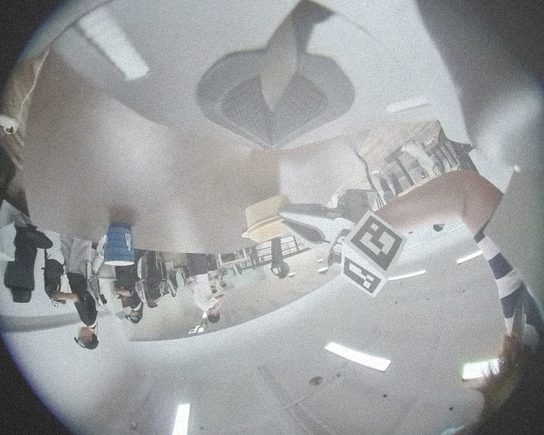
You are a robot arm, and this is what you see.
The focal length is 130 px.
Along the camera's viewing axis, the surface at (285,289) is 4.5 metres out.
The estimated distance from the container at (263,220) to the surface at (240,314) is 4.9 metres.
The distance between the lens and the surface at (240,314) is 3.7 metres.
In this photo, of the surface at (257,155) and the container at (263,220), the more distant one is the container at (263,220).
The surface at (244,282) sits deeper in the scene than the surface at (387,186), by 1.5 metres.
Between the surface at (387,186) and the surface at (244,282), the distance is 5.6 metres.
